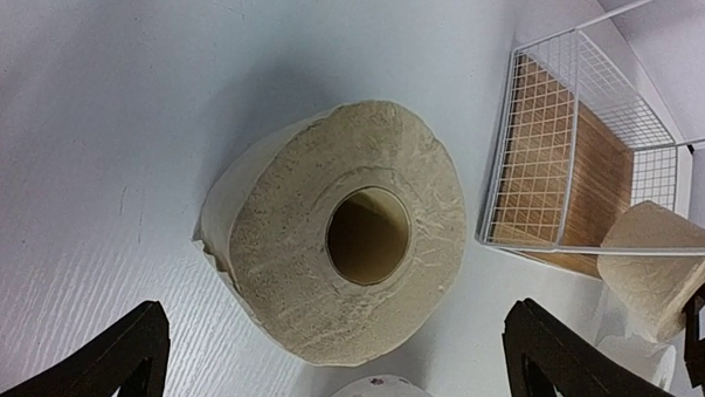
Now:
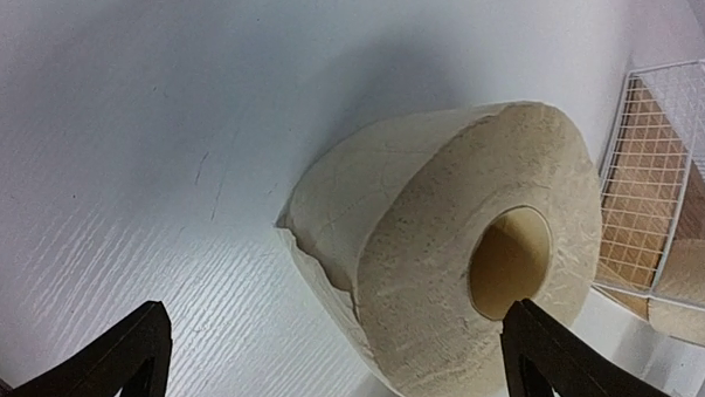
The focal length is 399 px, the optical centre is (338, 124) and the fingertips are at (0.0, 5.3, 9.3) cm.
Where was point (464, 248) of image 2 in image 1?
[317, 227]
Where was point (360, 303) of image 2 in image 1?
[238, 280]
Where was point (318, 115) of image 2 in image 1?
[213, 140]
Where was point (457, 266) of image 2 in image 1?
[315, 242]
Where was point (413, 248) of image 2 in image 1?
[271, 232]
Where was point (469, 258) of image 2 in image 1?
[324, 235]
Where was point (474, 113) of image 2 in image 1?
[313, 118]
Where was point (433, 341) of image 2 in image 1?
[309, 306]
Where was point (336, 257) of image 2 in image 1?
[221, 249]
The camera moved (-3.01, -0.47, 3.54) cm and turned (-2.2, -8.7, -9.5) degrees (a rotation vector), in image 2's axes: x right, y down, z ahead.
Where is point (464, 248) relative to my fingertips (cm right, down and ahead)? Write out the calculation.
Match in image 1: (317, 227)
Lens distortion: too large to triangulate
Depth ≈ 11.5 cm
Right of the camera ≈ 3.9 cm
Down from the camera ≈ 3.8 cm
From the fingertips = (right, down, depth) - fingertips = (3.9, 3.8, 11.5) - (0.0, 5.3, 9.3) = (3.9, -1.5, 2.2) cm
Between the fingers? no
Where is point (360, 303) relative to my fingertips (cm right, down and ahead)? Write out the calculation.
Match in image 1: (238, 280)
Lens distortion: too large to triangulate
Depth ≈ 10.5 cm
Right of the camera ≈ 0.6 cm
Down from the camera ≈ 5.1 cm
From the fingertips = (right, down, depth) - fingertips = (0.6, 5.1, 10.5) - (0.0, 5.3, 9.3) = (0.6, -0.2, 1.2) cm
Between the fingers? maybe
